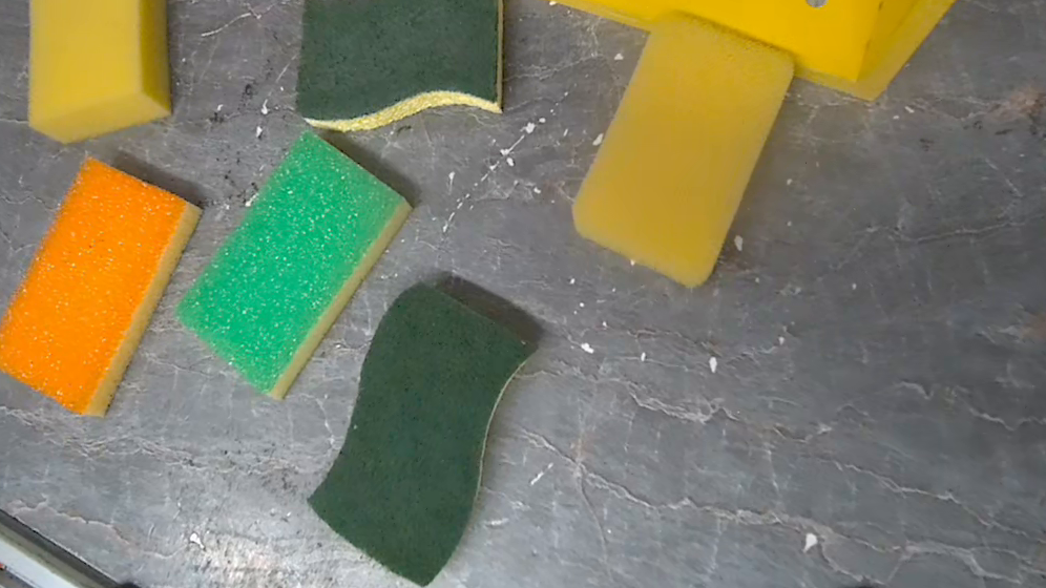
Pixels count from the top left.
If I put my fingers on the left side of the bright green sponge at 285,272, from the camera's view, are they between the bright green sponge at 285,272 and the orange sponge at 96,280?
yes
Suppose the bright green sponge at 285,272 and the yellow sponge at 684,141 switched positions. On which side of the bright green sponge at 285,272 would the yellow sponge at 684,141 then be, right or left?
left
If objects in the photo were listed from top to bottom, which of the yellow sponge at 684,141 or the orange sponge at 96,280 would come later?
the orange sponge
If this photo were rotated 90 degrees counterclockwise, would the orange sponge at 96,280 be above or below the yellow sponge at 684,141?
below
